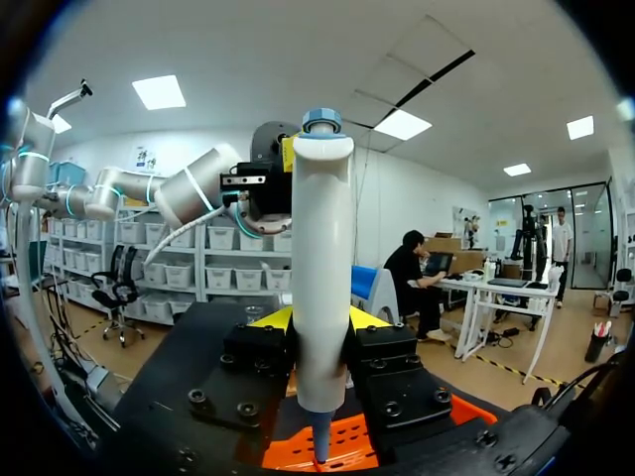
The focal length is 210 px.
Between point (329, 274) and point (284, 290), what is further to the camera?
point (284, 290)

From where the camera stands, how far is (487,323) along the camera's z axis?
1.485 meters

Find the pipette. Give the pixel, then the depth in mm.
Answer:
[322, 269], 79 mm

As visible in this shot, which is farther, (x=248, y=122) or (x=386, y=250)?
(x=386, y=250)

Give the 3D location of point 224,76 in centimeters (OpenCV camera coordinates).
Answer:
(-97.2, -155.1, 150.3)

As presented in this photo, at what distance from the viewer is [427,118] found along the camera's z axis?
84.22 inches

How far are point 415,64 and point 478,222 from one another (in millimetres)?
4530

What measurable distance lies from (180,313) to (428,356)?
2542 mm

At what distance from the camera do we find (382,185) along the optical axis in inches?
128.74

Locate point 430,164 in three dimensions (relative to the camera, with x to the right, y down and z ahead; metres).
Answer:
(2.114, -1.318, 3.553)

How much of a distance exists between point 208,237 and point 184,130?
1.744 meters

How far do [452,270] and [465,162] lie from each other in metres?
2.156

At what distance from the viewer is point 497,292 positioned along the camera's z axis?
3.755ft

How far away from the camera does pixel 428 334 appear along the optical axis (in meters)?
1.764

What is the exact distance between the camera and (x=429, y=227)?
141.29 inches

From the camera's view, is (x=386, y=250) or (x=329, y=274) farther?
(x=386, y=250)

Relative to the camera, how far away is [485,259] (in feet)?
9.662

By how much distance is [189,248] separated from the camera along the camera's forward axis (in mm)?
1849
